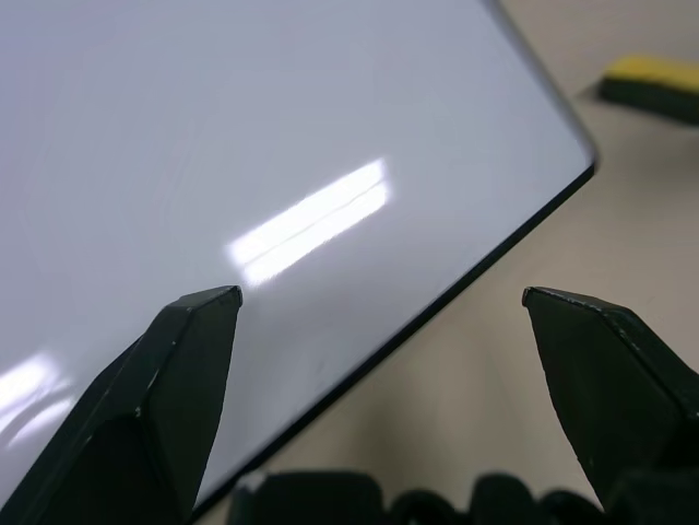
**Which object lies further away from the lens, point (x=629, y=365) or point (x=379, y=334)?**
Point (x=379, y=334)

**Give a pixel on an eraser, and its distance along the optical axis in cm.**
(x=655, y=84), 26.4cm

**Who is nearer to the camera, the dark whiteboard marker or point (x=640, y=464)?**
I don't see any dark whiteboard marker in this image.

